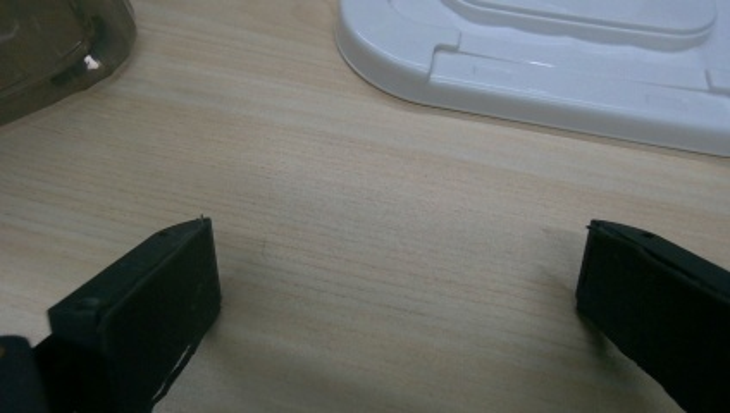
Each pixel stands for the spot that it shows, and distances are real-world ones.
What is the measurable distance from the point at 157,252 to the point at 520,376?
8.4 centimetres

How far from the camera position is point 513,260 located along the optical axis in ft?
0.33

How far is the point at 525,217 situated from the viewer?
10.8 centimetres

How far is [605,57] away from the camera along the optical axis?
0.13 meters

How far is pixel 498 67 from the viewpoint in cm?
12.0

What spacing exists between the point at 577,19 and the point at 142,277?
5.95 inches

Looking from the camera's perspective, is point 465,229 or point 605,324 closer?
point 605,324

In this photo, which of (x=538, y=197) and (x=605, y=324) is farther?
(x=538, y=197)

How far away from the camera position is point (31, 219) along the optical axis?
10.7 centimetres

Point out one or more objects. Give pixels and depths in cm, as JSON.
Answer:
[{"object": "bin", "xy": [59, 52], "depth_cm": 13.1}]

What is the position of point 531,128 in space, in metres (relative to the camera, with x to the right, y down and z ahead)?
(0.055, -0.026, 0.122)

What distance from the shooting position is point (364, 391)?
0.09 meters

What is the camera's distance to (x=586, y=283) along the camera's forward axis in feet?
0.27

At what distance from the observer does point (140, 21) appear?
145 millimetres

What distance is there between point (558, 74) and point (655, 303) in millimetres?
81

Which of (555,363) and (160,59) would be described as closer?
(555,363)

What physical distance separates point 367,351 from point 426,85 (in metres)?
0.08

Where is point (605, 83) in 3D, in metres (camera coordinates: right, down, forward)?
(0.077, -0.040, 0.118)
